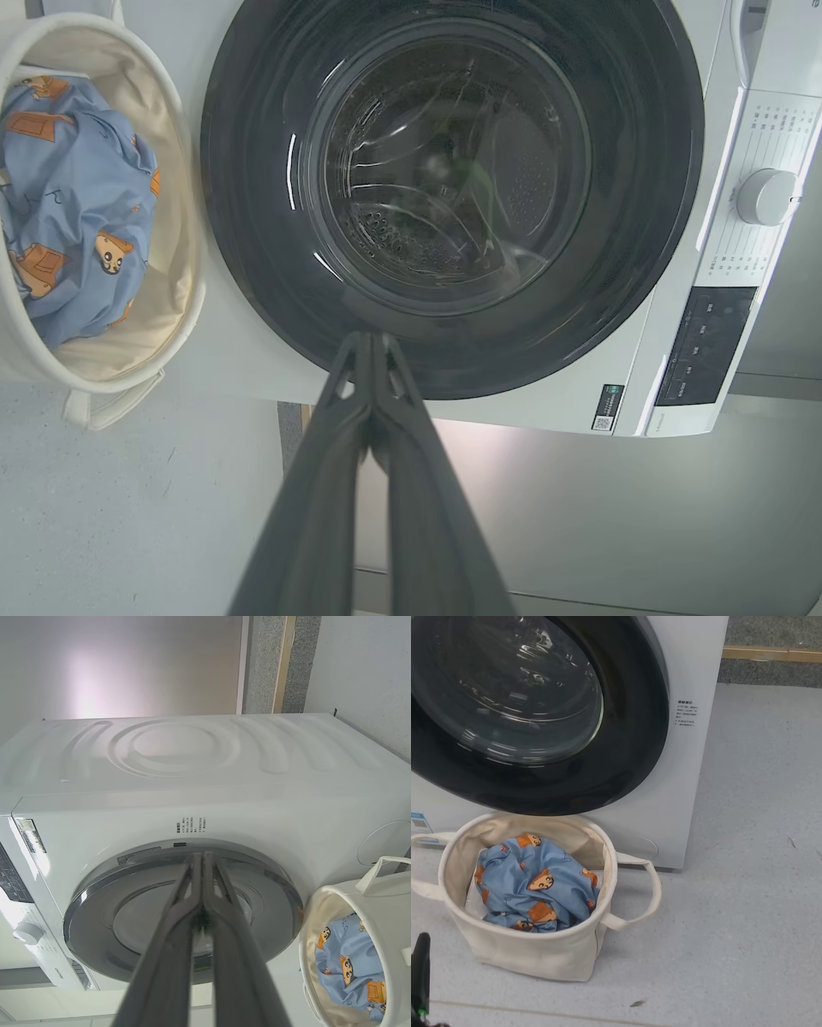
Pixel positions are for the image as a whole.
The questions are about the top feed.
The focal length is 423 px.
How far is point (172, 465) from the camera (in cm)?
85.8
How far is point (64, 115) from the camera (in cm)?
31.9
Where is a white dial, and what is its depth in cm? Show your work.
Pixel: (766, 195)
Endpoints: (757, 224), (770, 169)
Size in the image = sqrt((770 - 757)^2 + (224 - 169)^2) = 57 px
True size ≈ 5.6 cm
Distance from the camera = focal length * true size / size in the image = 423 * 5.6 / 57 = 41.6 cm
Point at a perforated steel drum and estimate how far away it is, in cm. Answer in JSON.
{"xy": [435, 221], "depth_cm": 49.4}
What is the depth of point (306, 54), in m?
0.417
